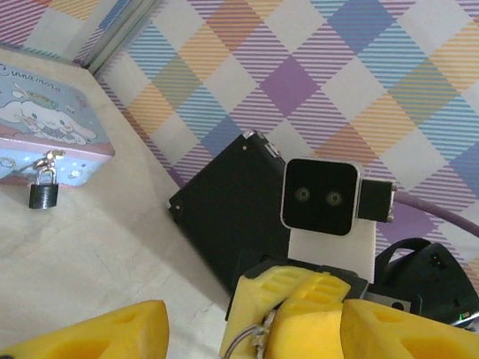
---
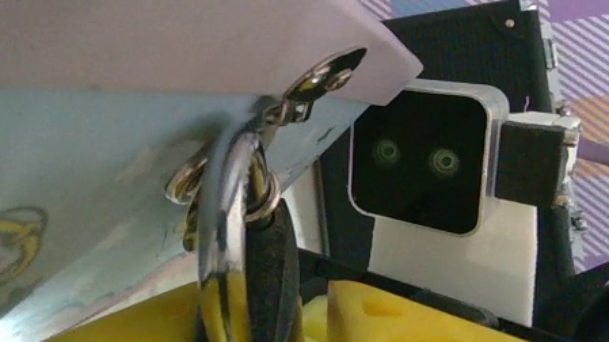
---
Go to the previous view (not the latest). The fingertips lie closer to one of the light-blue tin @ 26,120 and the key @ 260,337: the key.
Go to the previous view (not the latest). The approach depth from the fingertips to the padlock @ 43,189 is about 11.6 inches.
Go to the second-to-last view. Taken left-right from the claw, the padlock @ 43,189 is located 9.6 inches left.
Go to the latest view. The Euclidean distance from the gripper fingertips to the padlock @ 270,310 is 1.0 inches.
